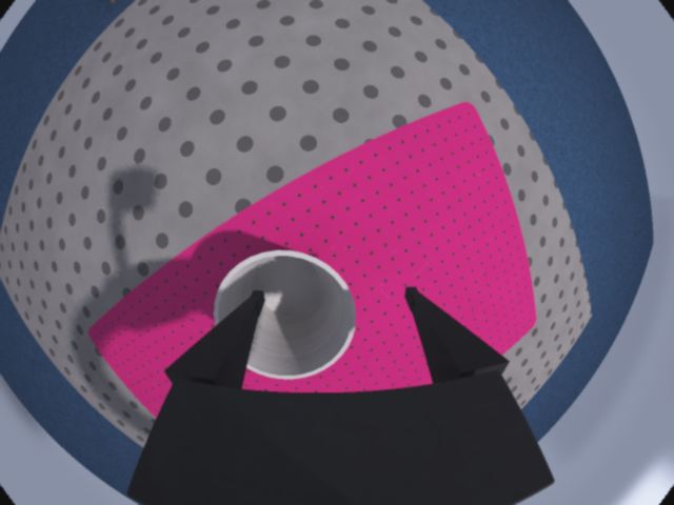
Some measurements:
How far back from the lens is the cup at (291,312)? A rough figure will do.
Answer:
Roughly 23 cm
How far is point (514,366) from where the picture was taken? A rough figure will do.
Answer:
Roughly 30 cm
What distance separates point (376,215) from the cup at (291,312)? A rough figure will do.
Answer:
Roughly 12 cm
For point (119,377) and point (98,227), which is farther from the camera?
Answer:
Point (119,377)
